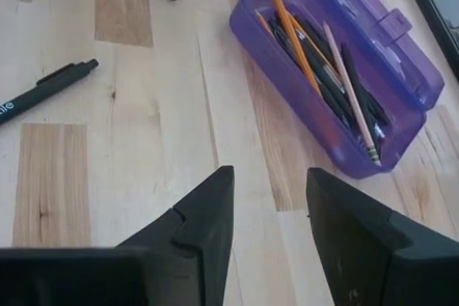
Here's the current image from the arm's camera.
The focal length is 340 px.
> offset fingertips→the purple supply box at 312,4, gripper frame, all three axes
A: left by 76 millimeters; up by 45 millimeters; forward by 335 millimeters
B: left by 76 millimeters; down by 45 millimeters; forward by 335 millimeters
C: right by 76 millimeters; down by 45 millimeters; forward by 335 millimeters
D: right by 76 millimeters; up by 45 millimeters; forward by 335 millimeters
D
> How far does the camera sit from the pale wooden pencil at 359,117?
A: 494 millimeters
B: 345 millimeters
B
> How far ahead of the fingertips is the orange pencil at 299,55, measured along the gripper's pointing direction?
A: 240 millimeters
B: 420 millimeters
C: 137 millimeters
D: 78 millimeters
A
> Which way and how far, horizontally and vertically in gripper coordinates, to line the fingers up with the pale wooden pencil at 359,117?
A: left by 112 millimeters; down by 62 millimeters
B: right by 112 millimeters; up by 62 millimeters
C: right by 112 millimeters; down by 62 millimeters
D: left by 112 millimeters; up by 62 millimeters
C
